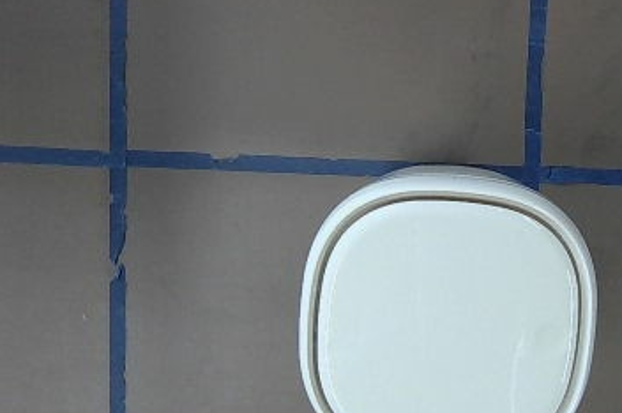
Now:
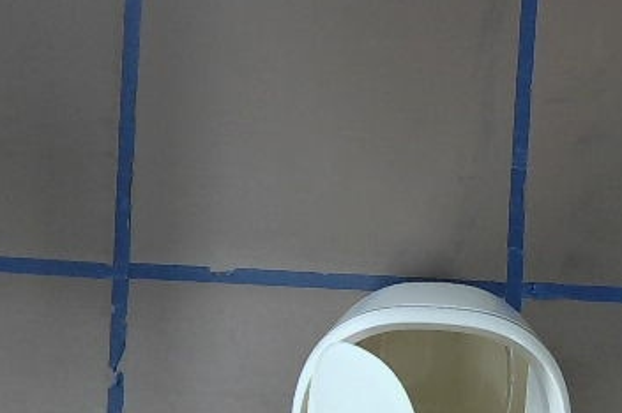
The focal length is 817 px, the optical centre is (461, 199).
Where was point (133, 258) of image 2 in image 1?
[130, 145]
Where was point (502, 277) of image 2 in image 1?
[519, 161]
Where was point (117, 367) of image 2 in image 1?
[118, 260]
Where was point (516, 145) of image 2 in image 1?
[533, 20]
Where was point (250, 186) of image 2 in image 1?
[251, 67]
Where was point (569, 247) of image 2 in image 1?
[590, 129]
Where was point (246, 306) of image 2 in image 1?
[251, 194]
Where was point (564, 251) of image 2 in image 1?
[584, 133]
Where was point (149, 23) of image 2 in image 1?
out of view
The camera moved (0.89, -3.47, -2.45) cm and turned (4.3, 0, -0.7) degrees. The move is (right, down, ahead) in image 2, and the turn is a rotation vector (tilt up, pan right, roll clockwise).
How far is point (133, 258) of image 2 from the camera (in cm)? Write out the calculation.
In image 1: (130, 145)
Lens distortion: small
Without the rotation = (130, 145) rotated by (-4.3, 0, 0.7) degrees = (131, 202)
Disparity in y = 202 - 258 = -56 px
Pixels from centre = 202 - 199 = 3 px
Depth = (focal length · move down - pixels from centre · move ahead) / disparity = (817 · (-3.47) - 3 · (-2.45)) / (-56) = (-2834.99 - (-7.35)) / (-56) = -2827.64 / (-56) = 50.5 cm
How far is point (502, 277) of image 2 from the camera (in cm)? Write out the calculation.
In image 1: (519, 161)
Lens distortion: small
Without the rotation = (519, 161) rotated by (-4.3, 0, 0.7) degrees = (519, 223)
Disparity in y = 223 - 277 = -54 px
Pixels from centre = 223 - 199 = 24 px
Depth = (focal length · move down - pixels from centre · move ahead) / disparity = (817 · (-3.47) - 24 · (-2.45)) / (-54) = (-2834.99 - (-58.8)) / (-54) = -2776.19 / (-54) = 51.4 cm
